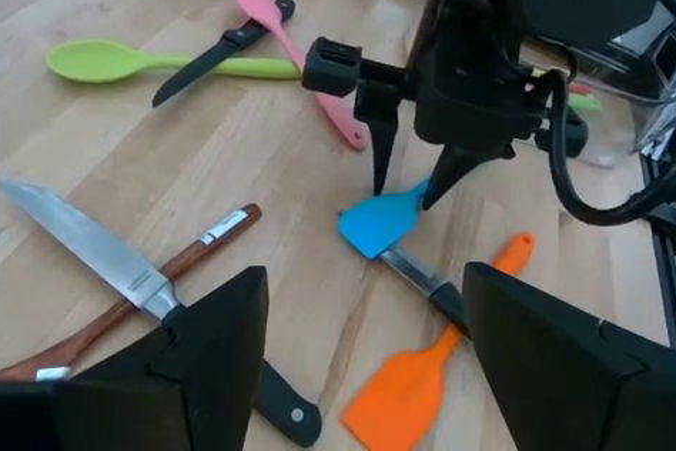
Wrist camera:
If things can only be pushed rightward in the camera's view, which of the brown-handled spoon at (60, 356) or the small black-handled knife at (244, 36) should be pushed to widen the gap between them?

the small black-handled knife

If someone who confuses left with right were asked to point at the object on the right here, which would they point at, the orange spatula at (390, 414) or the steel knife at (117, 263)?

the steel knife

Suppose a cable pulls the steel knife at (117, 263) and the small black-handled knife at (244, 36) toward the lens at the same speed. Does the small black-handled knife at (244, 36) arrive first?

no

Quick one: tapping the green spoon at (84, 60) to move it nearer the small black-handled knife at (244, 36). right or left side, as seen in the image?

left

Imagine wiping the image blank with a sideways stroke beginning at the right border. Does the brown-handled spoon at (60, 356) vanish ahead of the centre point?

no

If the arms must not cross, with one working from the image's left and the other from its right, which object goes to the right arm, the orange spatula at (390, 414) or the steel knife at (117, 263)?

the orange spatula

